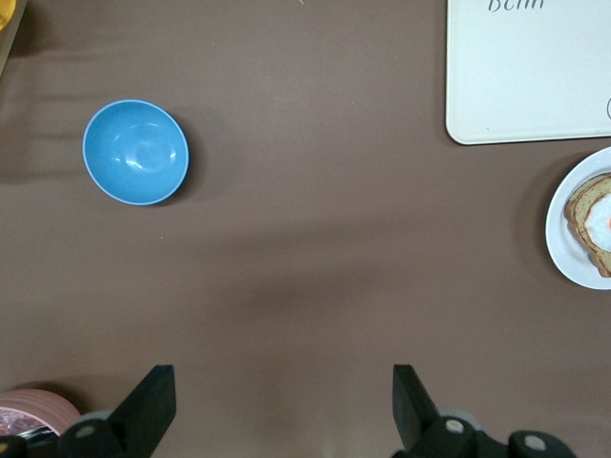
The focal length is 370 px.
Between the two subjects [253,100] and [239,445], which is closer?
[253,100]

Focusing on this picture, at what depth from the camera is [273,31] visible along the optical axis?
1.654ft

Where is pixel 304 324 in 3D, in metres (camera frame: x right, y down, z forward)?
(-0.007, 0.147, 0.595)

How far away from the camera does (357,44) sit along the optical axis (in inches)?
20.15

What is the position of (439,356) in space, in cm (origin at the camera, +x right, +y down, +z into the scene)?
(21.9, 20.7, 61.7)

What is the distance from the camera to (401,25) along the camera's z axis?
0.51 m

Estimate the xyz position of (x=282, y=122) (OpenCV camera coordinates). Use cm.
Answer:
(-3.8, -15.8, 52.9)

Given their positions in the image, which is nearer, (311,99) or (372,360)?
(311,99)

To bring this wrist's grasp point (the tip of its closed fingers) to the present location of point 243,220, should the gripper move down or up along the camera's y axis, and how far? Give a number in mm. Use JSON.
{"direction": "up", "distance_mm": 81}

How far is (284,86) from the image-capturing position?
519 mm

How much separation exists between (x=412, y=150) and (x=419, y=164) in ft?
0.08

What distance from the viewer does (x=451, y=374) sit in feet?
2.05

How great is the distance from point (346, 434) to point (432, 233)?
380 millimetres

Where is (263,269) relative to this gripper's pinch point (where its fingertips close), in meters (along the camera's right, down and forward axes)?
(-0.059, -0.006, 0.409)

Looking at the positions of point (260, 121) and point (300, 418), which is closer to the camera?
point (260, 121)

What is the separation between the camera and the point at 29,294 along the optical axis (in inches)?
22.25

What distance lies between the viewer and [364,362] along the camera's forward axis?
613mm

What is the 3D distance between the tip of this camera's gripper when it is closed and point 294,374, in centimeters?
48.0

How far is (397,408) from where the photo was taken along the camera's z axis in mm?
143

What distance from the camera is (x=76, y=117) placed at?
1.694ft

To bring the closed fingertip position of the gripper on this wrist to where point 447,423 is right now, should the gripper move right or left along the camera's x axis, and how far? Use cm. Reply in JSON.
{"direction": "right", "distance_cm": 5.0}

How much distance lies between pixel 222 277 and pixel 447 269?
353mm

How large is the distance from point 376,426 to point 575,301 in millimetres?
394

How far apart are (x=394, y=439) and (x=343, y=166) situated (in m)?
0.48
